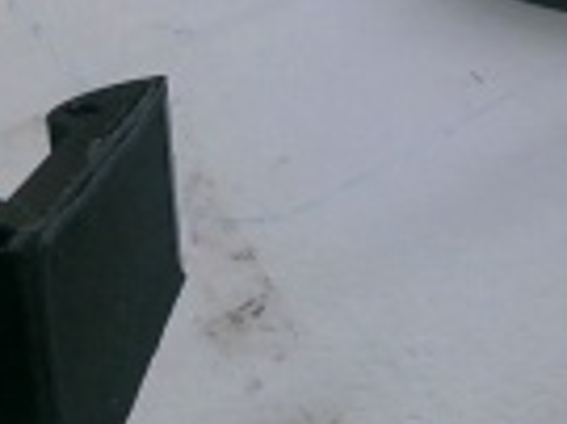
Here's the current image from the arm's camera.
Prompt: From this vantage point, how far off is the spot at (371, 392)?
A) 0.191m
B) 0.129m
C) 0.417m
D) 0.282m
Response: A)

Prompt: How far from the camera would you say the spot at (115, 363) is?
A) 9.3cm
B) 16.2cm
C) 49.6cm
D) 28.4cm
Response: A)

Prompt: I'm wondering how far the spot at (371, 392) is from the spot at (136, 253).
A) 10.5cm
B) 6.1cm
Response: A)

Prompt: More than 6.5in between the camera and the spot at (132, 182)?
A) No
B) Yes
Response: A)

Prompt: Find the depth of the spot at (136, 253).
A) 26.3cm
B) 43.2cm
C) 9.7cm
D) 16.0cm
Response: C)

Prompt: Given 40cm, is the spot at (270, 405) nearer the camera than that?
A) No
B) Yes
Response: B)

